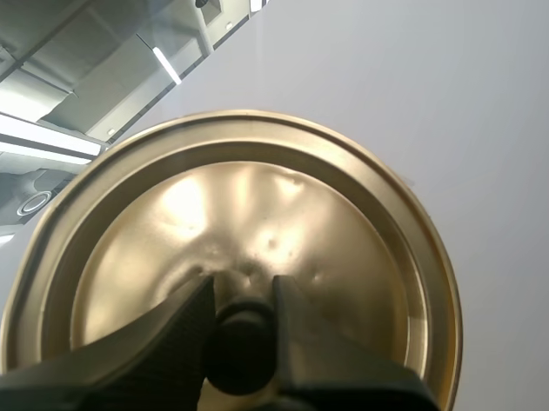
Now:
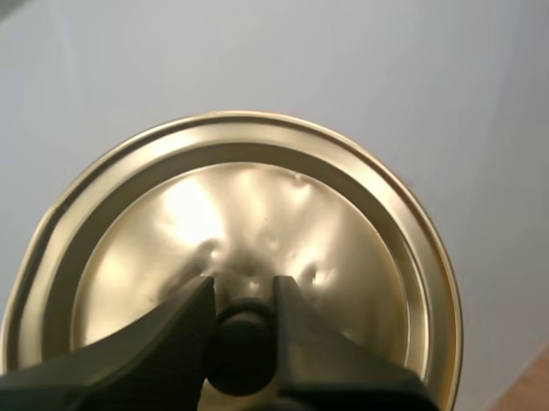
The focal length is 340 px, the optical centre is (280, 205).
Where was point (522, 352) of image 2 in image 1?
out of view
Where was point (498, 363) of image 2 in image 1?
out of view
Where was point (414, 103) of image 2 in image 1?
[537, 174]
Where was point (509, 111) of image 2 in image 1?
out of view
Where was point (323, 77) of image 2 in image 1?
[430, 150]
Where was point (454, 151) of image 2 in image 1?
out of view
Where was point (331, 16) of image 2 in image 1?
[437, 90]
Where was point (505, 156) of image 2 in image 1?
out of view
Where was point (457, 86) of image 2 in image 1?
out of view
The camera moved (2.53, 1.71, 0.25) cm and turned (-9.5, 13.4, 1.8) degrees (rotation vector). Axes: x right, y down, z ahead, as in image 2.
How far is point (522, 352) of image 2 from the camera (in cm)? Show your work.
Same point in image 1: out of view, so can't triangulate
Estimated depth: about 55.9 cm
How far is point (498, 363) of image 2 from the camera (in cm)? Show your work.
Same point in image 1: out of view, so can't triangulate
Estimated depth: about 55.1 cm
